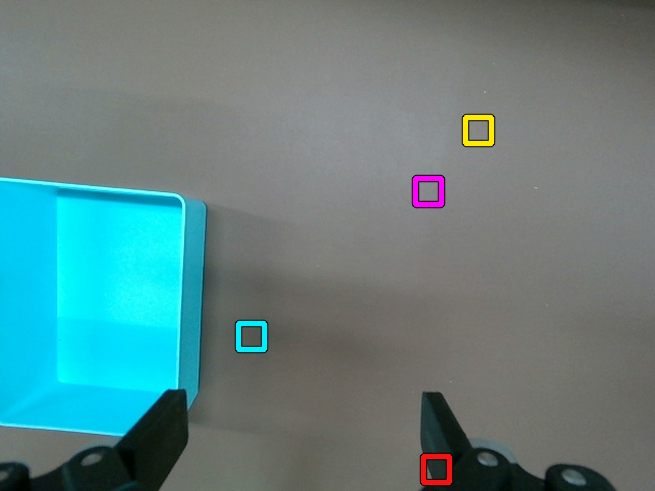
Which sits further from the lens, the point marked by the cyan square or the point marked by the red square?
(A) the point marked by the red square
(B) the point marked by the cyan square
B
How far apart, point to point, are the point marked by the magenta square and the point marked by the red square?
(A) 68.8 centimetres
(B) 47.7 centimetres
B
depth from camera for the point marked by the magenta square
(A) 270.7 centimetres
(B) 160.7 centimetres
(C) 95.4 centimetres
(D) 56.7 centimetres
D
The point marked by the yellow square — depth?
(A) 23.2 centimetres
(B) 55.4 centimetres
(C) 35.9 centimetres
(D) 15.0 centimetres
B
